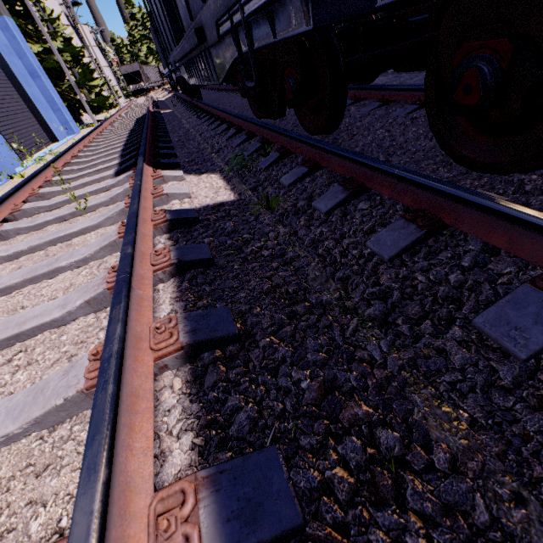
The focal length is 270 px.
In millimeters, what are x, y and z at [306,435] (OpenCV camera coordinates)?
(130, 607, 1004)

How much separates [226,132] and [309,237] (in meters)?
4.63

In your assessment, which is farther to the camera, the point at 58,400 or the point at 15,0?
the point at 15,0

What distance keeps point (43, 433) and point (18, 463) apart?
0.12 m

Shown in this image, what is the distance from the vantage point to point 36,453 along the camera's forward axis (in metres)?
1.16

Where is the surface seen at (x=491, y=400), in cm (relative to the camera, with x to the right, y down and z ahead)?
(81, 48, 100)

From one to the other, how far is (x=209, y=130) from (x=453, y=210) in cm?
641

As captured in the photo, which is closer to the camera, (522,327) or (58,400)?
(522,327)

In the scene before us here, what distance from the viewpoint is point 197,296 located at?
172cm

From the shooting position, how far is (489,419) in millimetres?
965

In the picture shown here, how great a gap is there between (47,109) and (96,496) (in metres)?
19.5

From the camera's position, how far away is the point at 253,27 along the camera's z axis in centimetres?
297

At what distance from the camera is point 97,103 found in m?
18.3

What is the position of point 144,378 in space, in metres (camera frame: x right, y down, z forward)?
(-0.53, 0.45, 1.13)

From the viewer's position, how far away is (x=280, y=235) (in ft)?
7.45

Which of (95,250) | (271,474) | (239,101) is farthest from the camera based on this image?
(239,101)

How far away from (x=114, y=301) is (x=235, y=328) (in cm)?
61

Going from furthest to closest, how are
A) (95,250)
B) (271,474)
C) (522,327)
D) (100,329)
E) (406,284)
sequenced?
(95,250)
(100,329)
(406,284)
(522,327)
(271,474)

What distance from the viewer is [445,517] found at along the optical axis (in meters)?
0.81

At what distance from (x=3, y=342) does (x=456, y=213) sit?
2.92 metres

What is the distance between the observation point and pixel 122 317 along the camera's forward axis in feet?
4.04

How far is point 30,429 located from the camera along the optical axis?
1221mm

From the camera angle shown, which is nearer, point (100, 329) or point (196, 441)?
point (196, 441)
